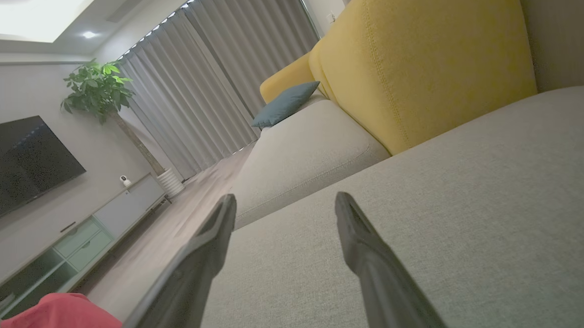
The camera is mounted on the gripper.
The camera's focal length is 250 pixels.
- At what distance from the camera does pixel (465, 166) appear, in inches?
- 12.7 inches.
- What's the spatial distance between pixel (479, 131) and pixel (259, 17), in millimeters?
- Best guess: 3641 millimeters.
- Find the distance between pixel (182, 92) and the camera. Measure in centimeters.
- It's about 373.8 centimeters away.
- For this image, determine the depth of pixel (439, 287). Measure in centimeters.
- 20.3 centimeters or so.
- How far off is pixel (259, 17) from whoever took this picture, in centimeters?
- 339.9 centimeters.
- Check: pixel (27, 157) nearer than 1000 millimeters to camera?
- no
